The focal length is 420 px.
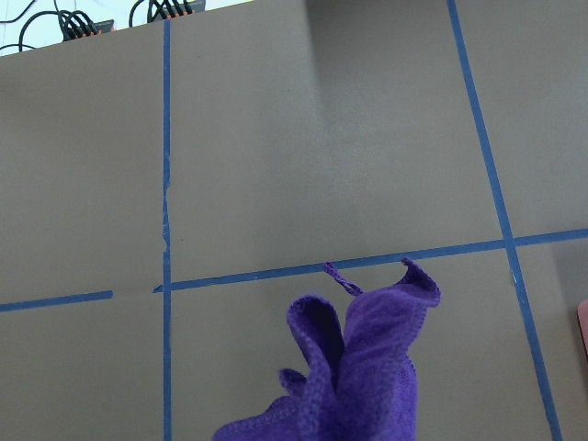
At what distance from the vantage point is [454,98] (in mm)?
521

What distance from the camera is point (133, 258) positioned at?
21.14 inches

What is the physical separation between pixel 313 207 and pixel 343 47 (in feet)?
0.735

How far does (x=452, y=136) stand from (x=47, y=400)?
0.580 metres

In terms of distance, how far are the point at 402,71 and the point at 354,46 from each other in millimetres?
75

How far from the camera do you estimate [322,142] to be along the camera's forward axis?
1.756ft

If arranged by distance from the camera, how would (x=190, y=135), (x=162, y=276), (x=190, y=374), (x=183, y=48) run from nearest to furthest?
(x=190, y=374) → (x=162, y=276) → (x=190, y=135) → (x=183, y=48)

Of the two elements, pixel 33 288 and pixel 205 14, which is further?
pixel 205 14

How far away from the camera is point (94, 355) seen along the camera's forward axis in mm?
513

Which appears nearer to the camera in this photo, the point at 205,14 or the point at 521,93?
the point at 521,93

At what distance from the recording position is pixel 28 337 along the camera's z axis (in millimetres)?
533

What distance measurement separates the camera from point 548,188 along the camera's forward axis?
1.558 ft

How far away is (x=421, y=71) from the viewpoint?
0.538 metres

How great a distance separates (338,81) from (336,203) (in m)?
0.166

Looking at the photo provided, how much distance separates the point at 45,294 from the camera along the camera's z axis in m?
0.545

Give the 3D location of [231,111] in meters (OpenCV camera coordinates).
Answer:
(-0.086, -0.144, 0.569)

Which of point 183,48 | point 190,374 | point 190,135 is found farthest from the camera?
point 183,48

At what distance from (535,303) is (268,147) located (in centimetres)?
35.4

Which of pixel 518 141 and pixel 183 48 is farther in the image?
pixel 183 48

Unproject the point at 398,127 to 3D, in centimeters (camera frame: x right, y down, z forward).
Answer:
(12.7, -11.3, 52.4)

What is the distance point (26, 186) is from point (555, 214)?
67.6 centimetres

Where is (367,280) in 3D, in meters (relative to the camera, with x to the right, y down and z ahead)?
(0.081, 0.070, 0.482)

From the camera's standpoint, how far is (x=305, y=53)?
57.3 cm
